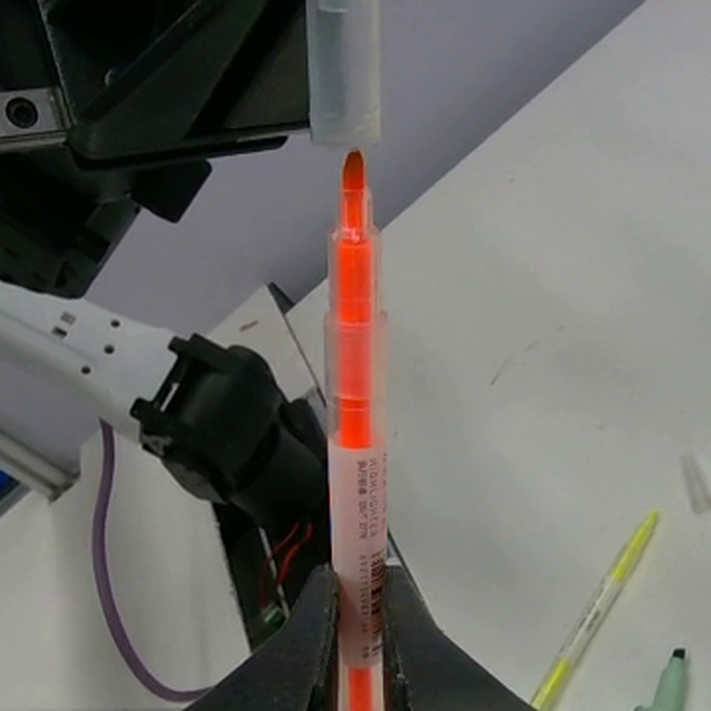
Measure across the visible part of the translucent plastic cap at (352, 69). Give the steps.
Real size: about 1.0 cm
Edge pixels: (309, 69), (380, 69)
Size in the image = 380 - 309 = 71 px
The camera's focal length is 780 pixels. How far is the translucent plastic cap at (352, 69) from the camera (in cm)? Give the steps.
Distance from the camera = focal length * real size / size in the image = 780 * 1.0 / 71 = 11.0 cm
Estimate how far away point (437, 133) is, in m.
0.728
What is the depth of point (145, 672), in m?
0.573
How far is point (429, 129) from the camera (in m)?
0.723
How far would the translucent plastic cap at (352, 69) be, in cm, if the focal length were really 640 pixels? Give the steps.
Distance from the camera = focal length * real size / size in the image = 640 * 1.0 / 71 = 9.0 cm
